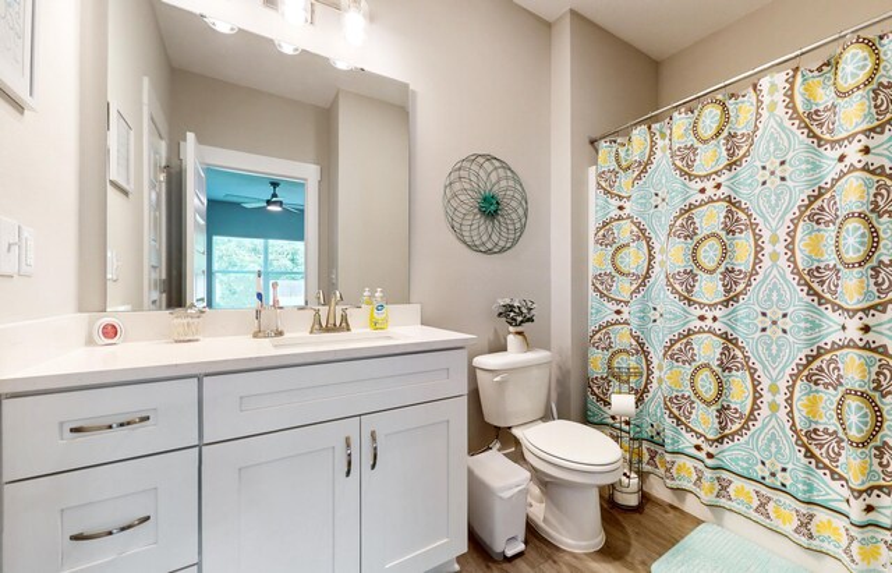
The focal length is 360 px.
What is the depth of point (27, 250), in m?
0.86
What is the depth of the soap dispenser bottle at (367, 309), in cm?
162.2
